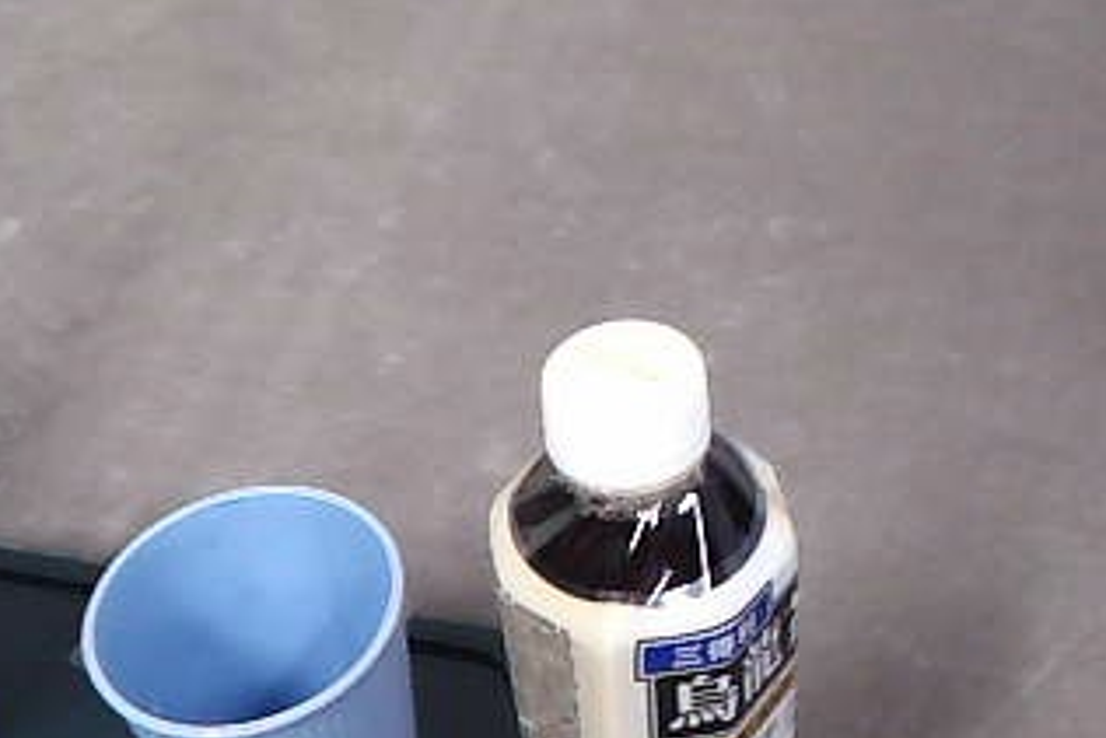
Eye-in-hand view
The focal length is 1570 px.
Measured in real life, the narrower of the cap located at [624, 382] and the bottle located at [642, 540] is the cap.
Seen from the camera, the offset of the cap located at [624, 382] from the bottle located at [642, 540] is 0cm to the left, 3cm up and 1cm back.
